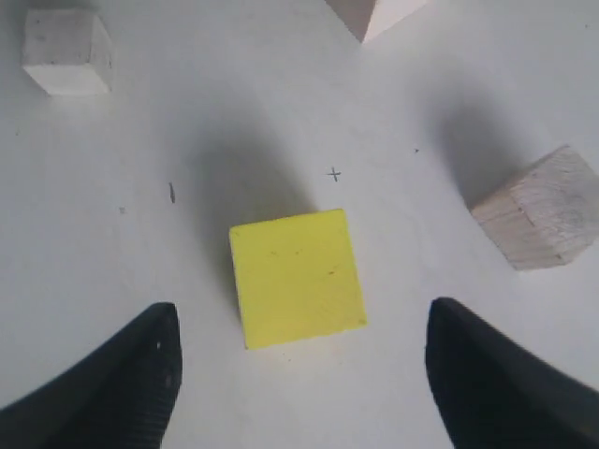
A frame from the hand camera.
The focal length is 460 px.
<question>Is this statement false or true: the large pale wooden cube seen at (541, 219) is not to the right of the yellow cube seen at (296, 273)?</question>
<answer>false</answer>
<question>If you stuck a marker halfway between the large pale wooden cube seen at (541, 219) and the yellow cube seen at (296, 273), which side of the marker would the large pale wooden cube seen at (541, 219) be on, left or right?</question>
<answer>right</answer>
